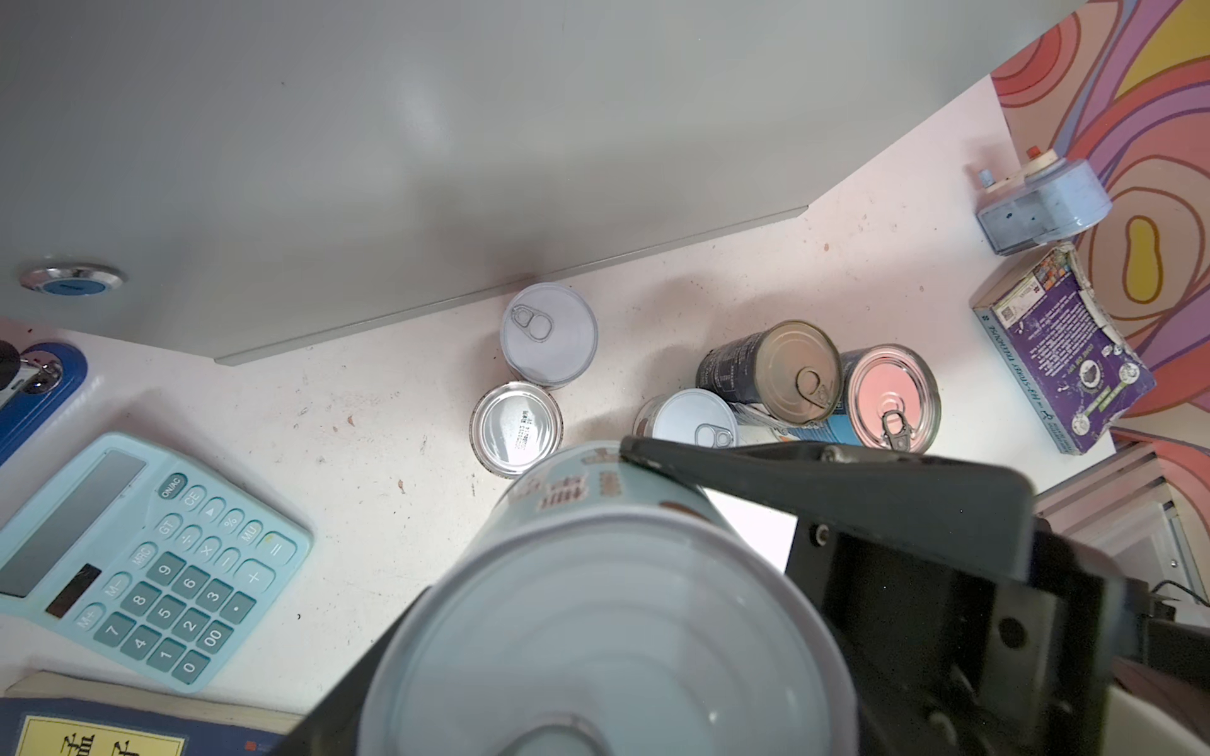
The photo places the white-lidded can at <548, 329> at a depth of 323 mm.
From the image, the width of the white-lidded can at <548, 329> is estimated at 73 mm.
